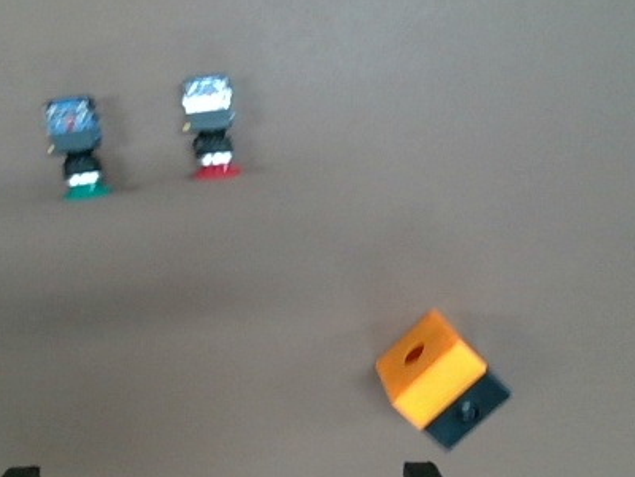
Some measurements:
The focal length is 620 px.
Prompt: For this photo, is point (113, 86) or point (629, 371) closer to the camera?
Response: point (113, 86)

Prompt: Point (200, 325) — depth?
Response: 21.0in

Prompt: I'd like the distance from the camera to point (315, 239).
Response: 20.6in

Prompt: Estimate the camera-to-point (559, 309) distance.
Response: 22.1in

